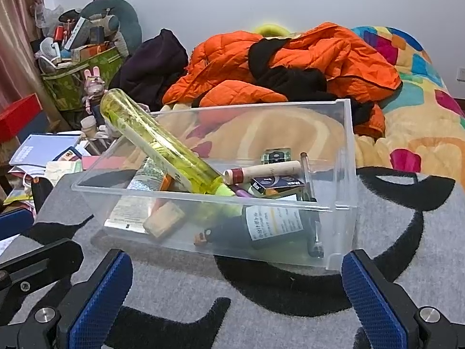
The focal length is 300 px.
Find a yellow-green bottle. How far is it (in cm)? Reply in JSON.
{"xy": [196, 176], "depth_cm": 27.0}
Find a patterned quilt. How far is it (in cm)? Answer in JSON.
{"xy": [429, 136], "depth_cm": 54.1}
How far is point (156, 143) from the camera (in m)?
0.28
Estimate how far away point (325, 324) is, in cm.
18.6
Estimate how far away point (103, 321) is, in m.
0.08
